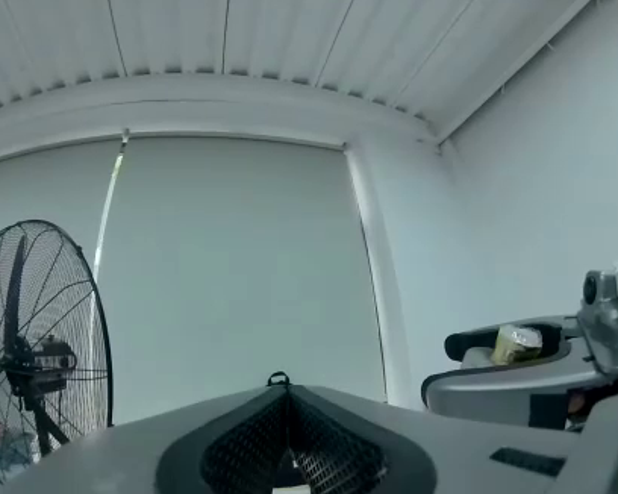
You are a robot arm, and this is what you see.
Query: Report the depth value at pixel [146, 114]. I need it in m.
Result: From the lens, pixel [146, 114] is about 1.221 metres away.
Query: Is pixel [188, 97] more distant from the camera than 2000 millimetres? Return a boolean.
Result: False
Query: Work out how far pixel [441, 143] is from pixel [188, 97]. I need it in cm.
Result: Taking depth into account, pixel [441, 143] and pixel [188, 97] are 219.5 centimetres apart.
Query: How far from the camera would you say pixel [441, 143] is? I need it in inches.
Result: Measured from the camera, pixel [441, 143] is 80.6 inches away.
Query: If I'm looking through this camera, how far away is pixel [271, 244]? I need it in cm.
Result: Measured from the camera, pixel [271, 244] is 130.3 centimetres away.
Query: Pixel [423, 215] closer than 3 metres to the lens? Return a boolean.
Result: True
